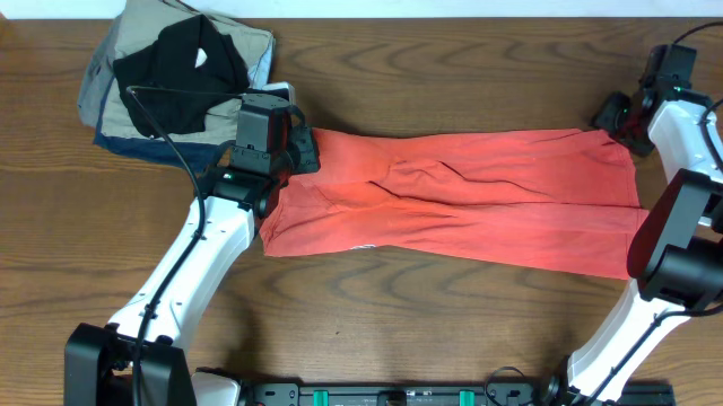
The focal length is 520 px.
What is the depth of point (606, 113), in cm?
85.2
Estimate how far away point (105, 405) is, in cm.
43.7
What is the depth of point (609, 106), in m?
0.850
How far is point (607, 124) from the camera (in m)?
0.852
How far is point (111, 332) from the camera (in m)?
0.422
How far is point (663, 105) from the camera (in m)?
0.653
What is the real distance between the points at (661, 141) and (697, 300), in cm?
21.1
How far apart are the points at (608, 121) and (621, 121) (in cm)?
4.2
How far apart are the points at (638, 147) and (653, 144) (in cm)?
2.2
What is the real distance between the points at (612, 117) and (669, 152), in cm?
25.7
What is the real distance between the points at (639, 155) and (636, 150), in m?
0.009
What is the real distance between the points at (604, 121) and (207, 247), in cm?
67.8
